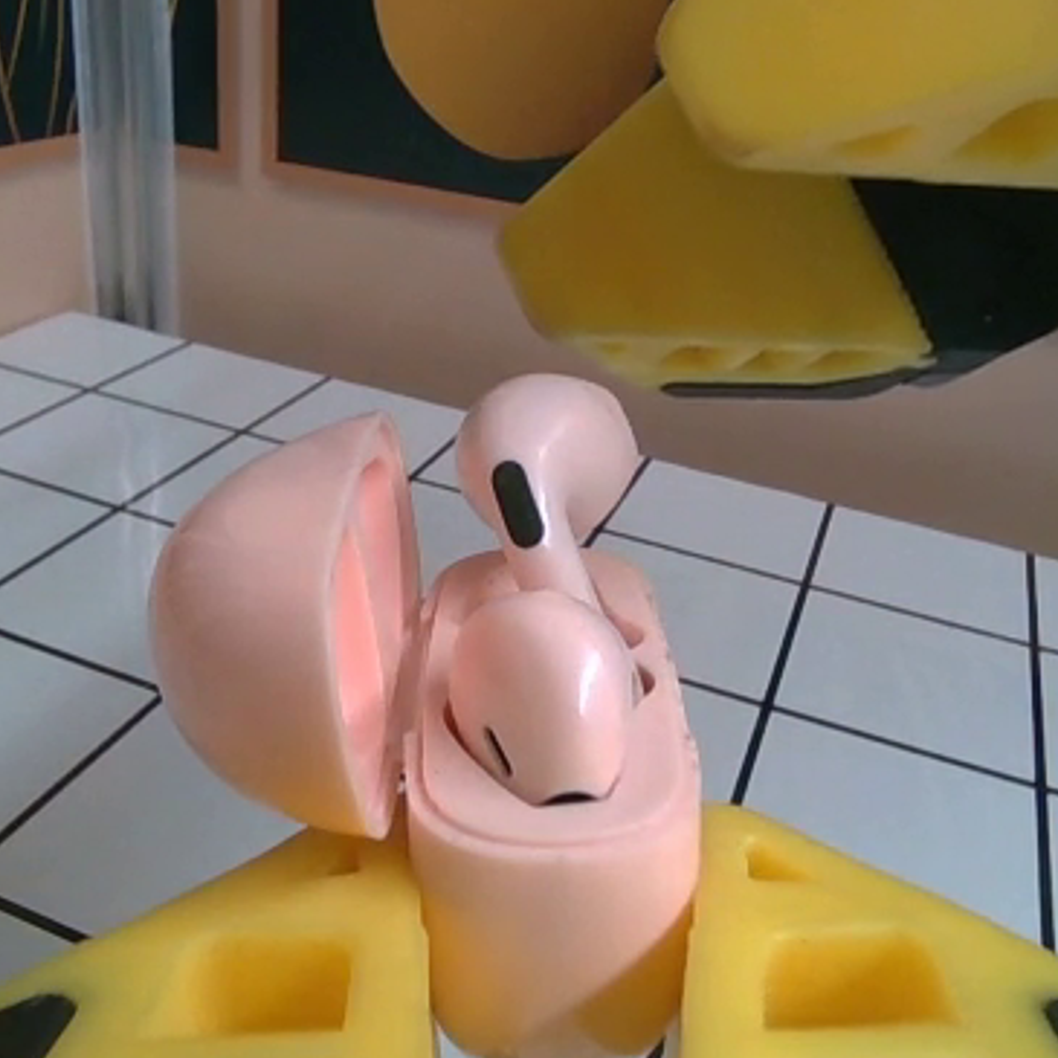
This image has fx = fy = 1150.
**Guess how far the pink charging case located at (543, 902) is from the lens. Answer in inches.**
2.8 inches

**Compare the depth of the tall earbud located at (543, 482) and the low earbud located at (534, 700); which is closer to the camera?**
the low earbud

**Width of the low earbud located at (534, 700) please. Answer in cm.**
1.3 centimeters

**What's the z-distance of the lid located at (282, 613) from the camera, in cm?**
7.0 centimeters

